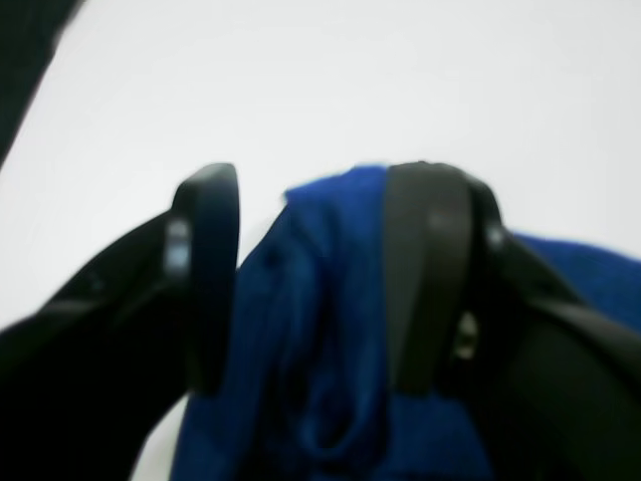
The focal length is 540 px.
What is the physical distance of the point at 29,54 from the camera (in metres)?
0.204

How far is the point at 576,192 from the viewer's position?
19.3cm

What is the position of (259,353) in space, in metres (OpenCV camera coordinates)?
(-0.018, 0.033, 0.160)

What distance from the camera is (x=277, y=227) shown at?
171mm

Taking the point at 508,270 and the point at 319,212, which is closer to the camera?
the point at 508,270

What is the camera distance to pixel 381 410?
0.146 meters

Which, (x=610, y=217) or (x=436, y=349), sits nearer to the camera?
(x=436, y=349)

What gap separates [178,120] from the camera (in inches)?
7.76

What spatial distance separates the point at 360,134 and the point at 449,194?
11.6cm

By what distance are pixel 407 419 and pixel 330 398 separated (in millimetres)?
23

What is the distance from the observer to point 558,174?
7.68 inches

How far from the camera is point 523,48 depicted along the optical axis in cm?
21.7

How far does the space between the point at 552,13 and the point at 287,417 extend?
195mm

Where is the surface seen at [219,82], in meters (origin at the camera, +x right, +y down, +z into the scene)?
(-0.038, -0.060, 0.204)

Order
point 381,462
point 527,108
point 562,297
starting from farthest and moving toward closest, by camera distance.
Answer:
point 527,108 > point 381,462 > point 562,297

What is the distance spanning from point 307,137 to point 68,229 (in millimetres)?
87

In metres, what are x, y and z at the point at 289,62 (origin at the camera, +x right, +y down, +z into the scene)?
(-0.012, -0.069, 0.209)

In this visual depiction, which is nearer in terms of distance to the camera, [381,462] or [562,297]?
[562,297]

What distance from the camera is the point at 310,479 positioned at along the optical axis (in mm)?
150

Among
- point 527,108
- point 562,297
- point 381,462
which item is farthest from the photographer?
point 527,108

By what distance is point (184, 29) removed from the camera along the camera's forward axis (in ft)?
0.699

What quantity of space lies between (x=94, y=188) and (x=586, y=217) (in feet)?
0.562

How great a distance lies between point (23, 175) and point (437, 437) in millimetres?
159
